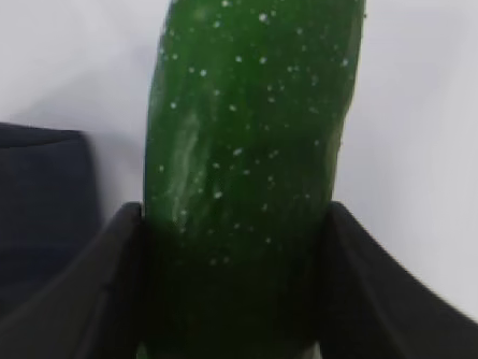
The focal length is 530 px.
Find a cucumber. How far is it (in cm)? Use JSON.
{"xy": [252, 83], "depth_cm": 9.6}
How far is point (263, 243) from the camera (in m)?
0.100
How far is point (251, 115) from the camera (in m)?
0.096
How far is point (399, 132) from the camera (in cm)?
30.0
